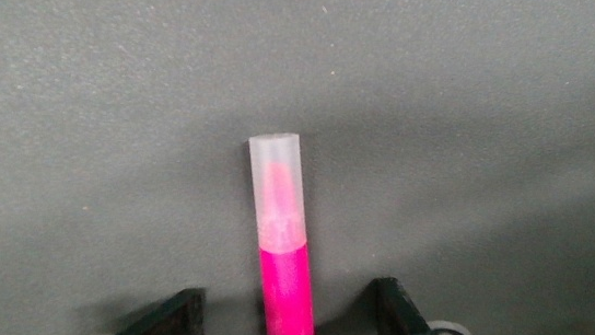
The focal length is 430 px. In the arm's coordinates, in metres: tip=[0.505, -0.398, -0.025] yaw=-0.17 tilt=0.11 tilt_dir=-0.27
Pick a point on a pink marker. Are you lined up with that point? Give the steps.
Pink marker: pixel (275, 153)
Going straight down, the gripper lands at: (289, 310)
Offset right in the image ≈ -0.004 m
Offset up in the image ≈ 0.064 m
Image right, in the arm's axes = (cos(yaw), sin(yaw)) = (cos(-0.17), sin(-0.17)) = (0.986, -0.169)
Image up, in the arm's axes = (-sin(yaw), cos(yaw)) = (0.169, 0.986)
Move = offset right × image right + offset up × image up = -0.004 × (0.986, -0.169) + 0.064 × (0.169, 0.986) = (0.007, 0.064) m
Goal = tip + move = (0.505, -0.398) + (0.007, 0.064) = (0.512, -0.334) m
Length of the move = √(0.007² + 0.064²) = 0.064 m
Lined up (within 0.02 m)? 0.064 ≥ 0.02, so no
